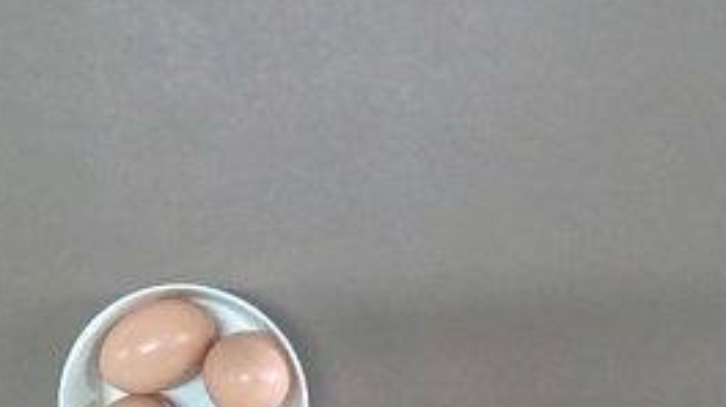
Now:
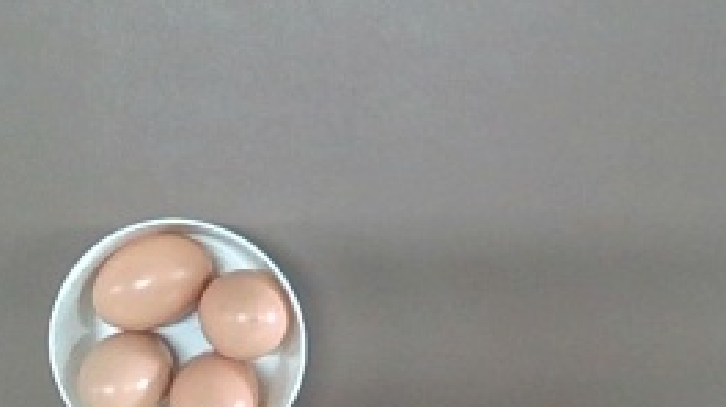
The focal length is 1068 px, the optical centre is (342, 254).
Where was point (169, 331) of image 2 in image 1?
[174, 393]
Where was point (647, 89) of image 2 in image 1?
[628, 143]
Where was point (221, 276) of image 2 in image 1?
[224, 338]
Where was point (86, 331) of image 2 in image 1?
[94, 396]
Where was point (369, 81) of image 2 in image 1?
[361, 145]
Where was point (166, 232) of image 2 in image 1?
[169, 297]
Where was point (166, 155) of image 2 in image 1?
[167, 222]
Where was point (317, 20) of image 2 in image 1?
[308, 89]
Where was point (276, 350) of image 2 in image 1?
out of view
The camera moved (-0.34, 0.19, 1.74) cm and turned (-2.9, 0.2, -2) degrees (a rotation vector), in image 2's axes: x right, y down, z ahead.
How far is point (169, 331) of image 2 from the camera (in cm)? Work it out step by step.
Match in image 1: (174, 393)
Lens distortion: small
With the camera's turn undone = (174, 393) rotated by (2.9, -0.2, 2) degrees = (167, 332)
Shift in x = 167 - 169 = -2 px, too small to triangulate
Depth by eye ≈ 51.5 cm
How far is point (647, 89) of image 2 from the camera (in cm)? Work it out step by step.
Match in image 1: (628, 143)
Lens distortion: small
With the camera's turn undone = (628, 143) rotated by (2.9, -0.2, 2) degrees = (630, 98)
Shift in x = 630 - 647 = -17 px
Pixels from centre = 630 - 342 = 288 px
Depth = (focal length × move right - pixels from centre × move ahead) / shift = (1068 × (-0.34) - 288 × 1.74) / (-17) = (-363.12 - 501.12) / (-17) = -864.24 / (-17) = 50.8 cm
